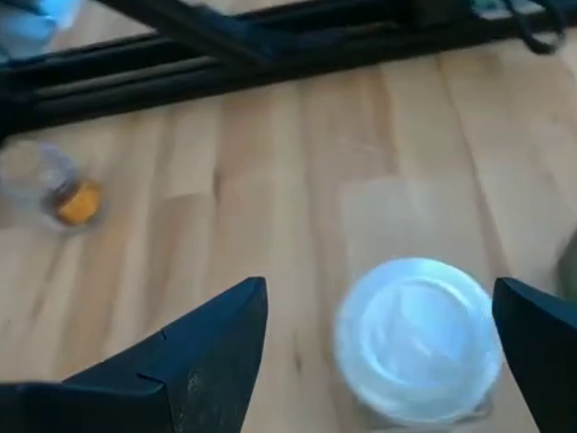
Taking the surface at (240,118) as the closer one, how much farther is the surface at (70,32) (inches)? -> The surface at (70,32) sits 4.8 in further back.
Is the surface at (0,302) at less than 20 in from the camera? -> yes
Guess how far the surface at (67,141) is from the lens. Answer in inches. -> I'd say 14.6 in.
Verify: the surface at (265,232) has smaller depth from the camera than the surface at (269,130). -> yes
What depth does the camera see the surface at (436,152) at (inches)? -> About 10.6 in.
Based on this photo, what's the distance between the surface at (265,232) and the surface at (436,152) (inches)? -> Looks like 4.8 in.
